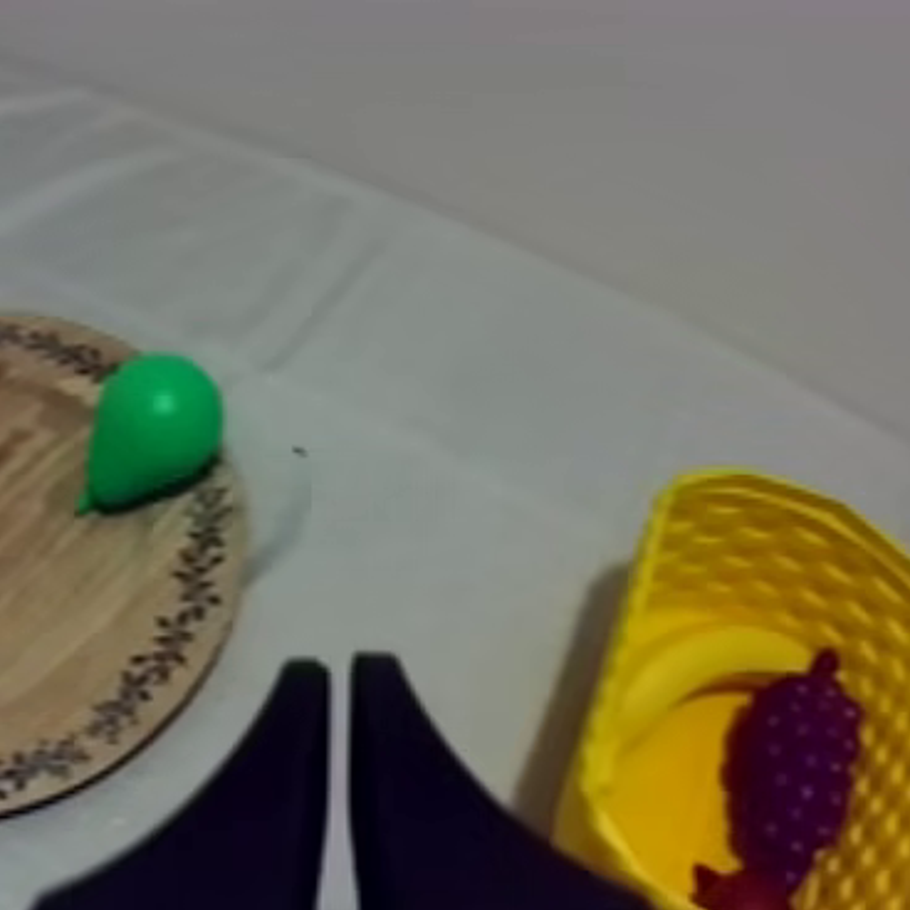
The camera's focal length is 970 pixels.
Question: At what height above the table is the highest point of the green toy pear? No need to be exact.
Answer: 7 cm

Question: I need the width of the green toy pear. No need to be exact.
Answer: 6 cm

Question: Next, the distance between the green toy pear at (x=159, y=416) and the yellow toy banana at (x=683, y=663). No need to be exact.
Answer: 28 cm

